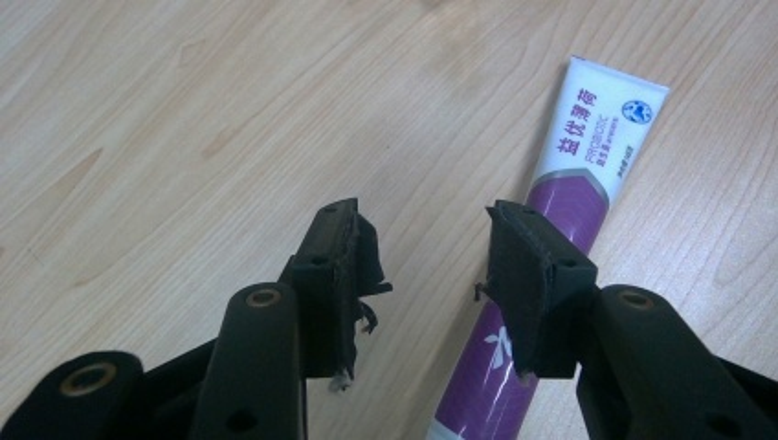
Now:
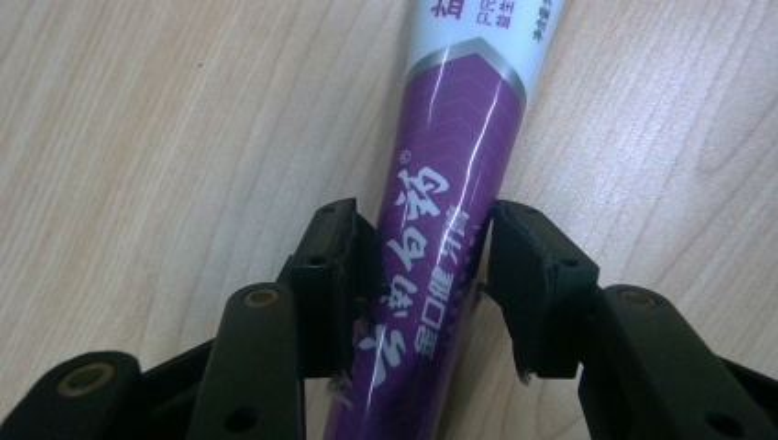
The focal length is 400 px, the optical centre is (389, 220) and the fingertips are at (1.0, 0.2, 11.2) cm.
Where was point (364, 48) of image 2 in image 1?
[494, 167]
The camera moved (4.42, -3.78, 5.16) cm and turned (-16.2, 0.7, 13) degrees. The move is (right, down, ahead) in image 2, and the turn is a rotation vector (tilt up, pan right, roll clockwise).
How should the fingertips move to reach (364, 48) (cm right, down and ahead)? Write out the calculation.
Same point in image 1: (494, 167)
Lens distortion: small
With the camera's turn undone = (494, 167) rotated by (16.2, -0.7, -13) degrees = (469, 21)
Shift in x = 469 - 364 = 105 px
Pixels from centre = 469 - 389 = 80 px
Depth = (focal length * move right - pixels from centre * move ahead) / shift = (400 * 4.42 - 80 * 5.16) / 105 = (1768 - 412.8) / 105 = 1355.2 / 105 = 12.9 cm
Right of the camera = (x - centre x) * depth / focal length = (364 - 389) * 12.9 / 400 = -0.8 cm
Down from the camera = (y - centre y) * depth / focal length = (48 - 220) * 12.9 / 400 = -5.5 cm
Offset = (right, down, depth) - fingertips = (-0.8, -5.5, 12.9) - (1.0, 0.2, 11.2) = (-1.8, -5.7, 1.7) cm
Between the fingers? no
